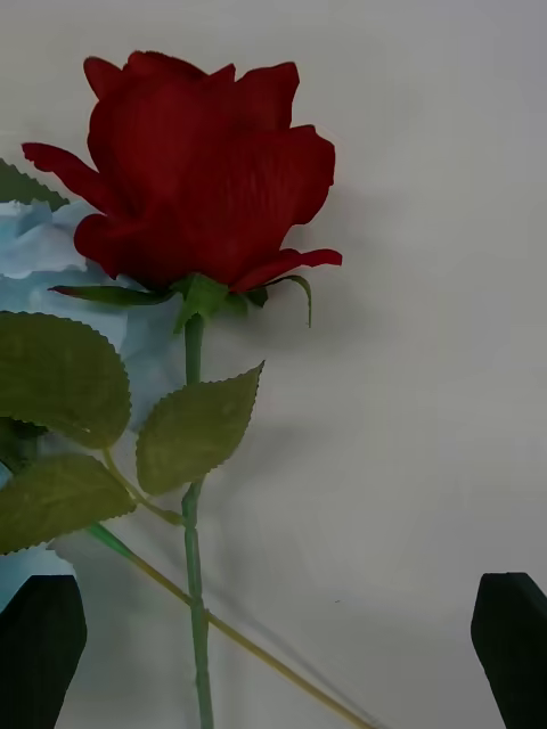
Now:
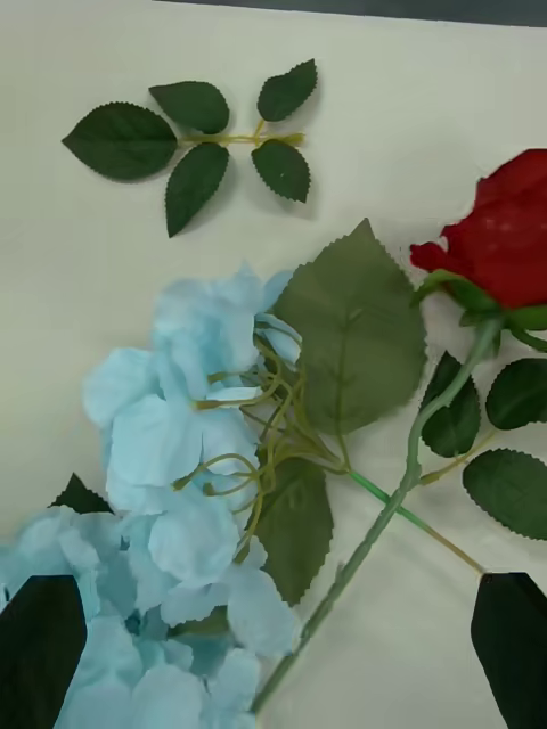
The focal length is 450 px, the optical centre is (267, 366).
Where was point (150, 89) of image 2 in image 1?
out of view
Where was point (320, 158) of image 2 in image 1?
out of view
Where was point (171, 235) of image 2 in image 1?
out of view
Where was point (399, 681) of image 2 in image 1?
[526, 473]
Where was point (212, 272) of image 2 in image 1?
out of view
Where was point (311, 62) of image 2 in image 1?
out of view
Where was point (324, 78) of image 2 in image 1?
out of view
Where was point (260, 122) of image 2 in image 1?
out of view
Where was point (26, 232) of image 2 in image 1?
out of view
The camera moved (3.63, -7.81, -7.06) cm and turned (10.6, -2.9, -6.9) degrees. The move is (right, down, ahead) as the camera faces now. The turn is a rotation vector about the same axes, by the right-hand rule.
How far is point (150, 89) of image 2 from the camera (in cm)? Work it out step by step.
Same point in image 1: out of view, so can't triangulate
Depth by eye ≈ 27.5 cm
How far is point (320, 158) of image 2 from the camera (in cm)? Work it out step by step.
Same point in image 1: out of view, so can't triangulate
Depth by eye ≈ 26.0 cm
